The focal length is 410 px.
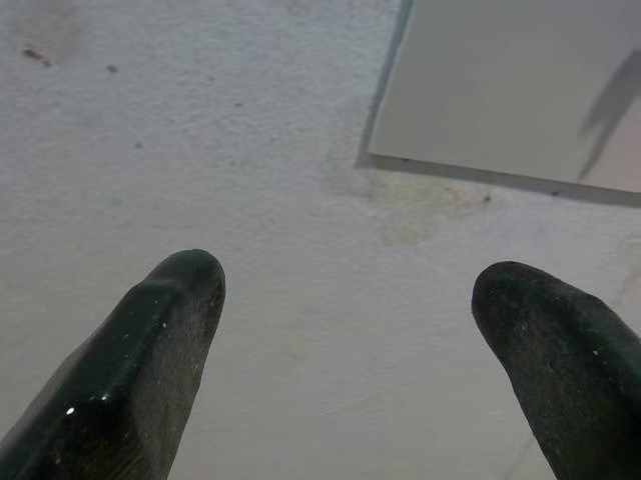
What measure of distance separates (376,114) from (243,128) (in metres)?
0.070

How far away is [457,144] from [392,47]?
6.9 centimetres

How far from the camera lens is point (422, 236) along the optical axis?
0.267 meters

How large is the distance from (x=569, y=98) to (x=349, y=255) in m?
0.160

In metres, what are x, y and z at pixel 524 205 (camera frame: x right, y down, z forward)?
(0.133, -0.023, 0.275)

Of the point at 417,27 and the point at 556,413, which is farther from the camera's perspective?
the point at 417,27

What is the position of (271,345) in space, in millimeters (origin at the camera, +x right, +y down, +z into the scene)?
(-38, 73, 281)

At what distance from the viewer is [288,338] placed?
0.924ft

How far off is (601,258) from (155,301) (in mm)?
353

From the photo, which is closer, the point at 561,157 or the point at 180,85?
the point at 180,85

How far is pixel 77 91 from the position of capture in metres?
0.179

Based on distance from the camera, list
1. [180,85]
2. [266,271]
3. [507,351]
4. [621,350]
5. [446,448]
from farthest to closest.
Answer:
[446,448], [266,271], [180,85], [507,351], [621,350]

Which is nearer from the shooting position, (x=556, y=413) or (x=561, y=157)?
(x=556, y=413)

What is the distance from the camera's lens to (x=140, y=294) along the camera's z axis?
0.242ft

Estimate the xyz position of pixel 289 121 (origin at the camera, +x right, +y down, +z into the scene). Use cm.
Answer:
(-1.9, -6.1, 20.9)

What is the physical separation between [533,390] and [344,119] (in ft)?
0.547

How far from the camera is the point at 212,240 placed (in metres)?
0.231

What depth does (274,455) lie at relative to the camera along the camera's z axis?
341 millimetres

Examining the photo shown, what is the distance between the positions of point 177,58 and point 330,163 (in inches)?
3.56

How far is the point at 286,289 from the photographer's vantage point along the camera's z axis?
261 mm

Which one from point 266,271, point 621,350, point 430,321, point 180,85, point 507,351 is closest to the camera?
point 621,350

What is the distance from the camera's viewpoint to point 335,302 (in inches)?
10.87

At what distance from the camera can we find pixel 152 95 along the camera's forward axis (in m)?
0.187
